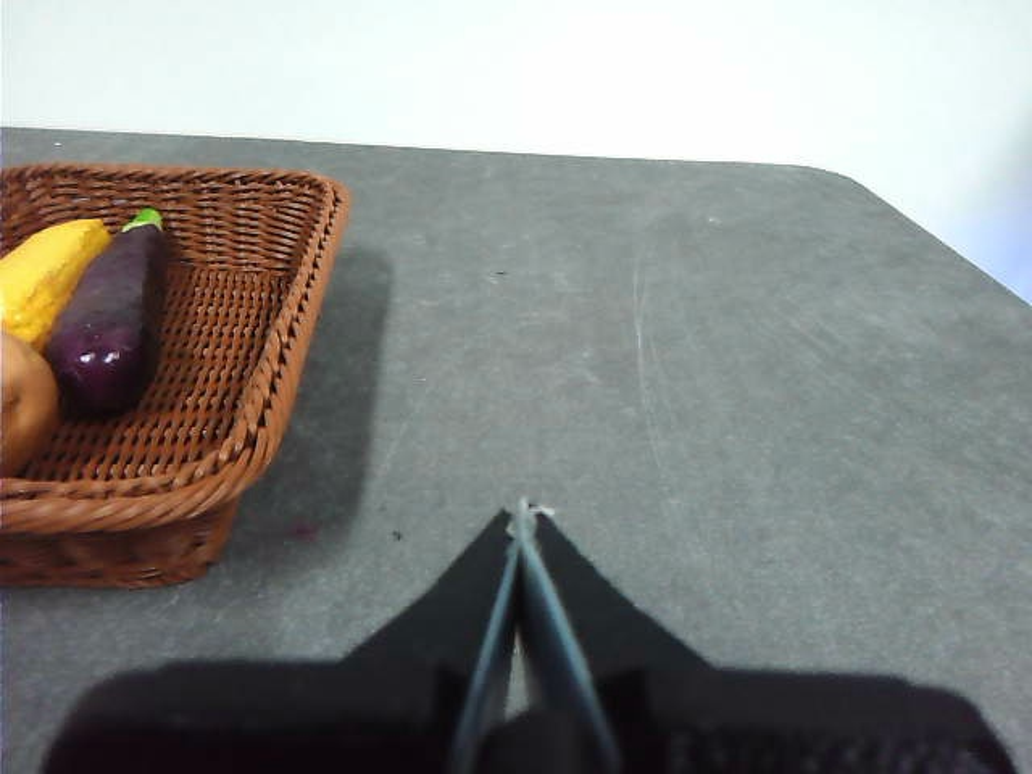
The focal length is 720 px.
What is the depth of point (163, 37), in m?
0.631
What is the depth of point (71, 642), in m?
0.235
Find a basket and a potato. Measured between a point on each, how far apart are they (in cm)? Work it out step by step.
Basket: pixel (126, 500), depth ≈ 20.2 cm
Potato: pixel (29, 387), depth ≈ 25.8 cm
Offset across the image ≈ 7.2 cm
Depth offset = 25.8 − 20.2 = 5.6 cm
Distance = √(offset across the image² + depth offset²) = √(7.2² + 5.6²) = 9.1 cm
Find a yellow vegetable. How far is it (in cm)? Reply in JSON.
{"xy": [41, 273], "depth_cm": 33.8}
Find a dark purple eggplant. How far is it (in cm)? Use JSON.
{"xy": [102, 347], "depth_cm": 29.0}
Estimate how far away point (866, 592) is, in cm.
28.1
